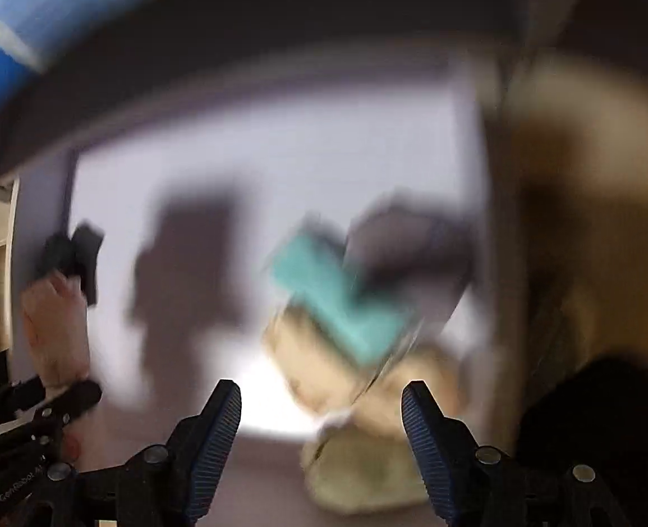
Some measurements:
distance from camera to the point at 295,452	10.3 inches
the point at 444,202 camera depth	10.0 inches
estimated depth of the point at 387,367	8.8 inches
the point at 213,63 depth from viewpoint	8.1 inches
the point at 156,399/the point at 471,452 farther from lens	the point at 156,399
